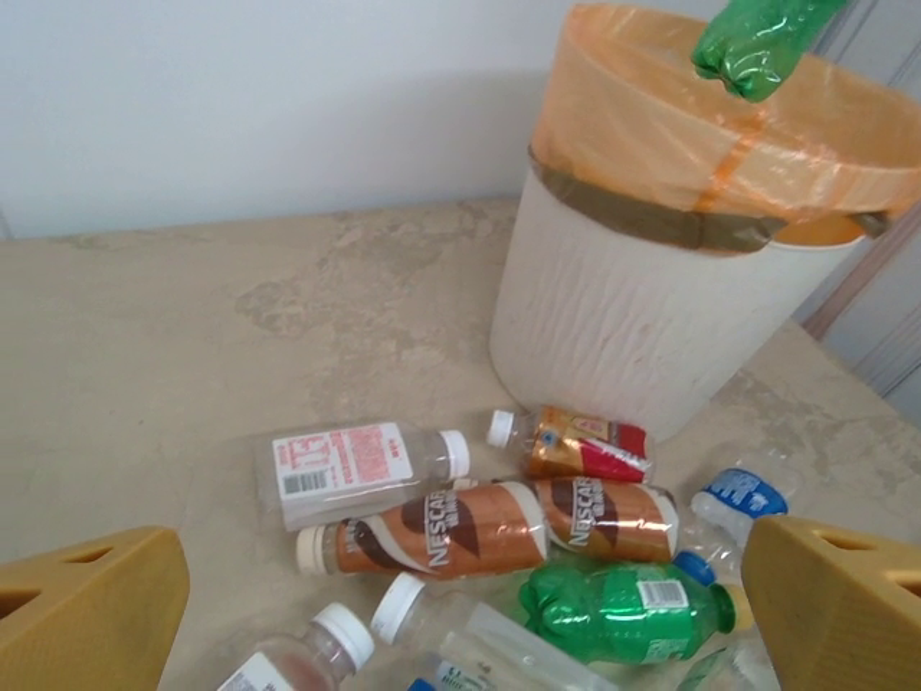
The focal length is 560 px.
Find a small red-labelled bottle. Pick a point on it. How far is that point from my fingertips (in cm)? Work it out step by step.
Where the fingertips would meet: at (459, 546), depth ≈ 9.4 cm
Small red-labelled bottle: at (557, 442), depth ≈ 44.4 cm
Ahead = object depth - fingertip depth = 44.4 - 9.4 = 35.0 cm
Right of the fingertips ≈ 8.1 cm
Down from the fingertips ≈ 4.5 cm
Total distance = √(ahead² + right² + down²) = √(35.0² + 8.1² + 4.5²) = 36.2 cm
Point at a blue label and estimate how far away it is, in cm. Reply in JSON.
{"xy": [737, 488], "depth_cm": 45.7}
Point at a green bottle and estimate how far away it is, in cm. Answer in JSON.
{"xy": [615, 612], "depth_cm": 35.1}
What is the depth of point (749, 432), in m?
0.565
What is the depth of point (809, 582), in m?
0.076
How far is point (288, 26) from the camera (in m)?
0.547
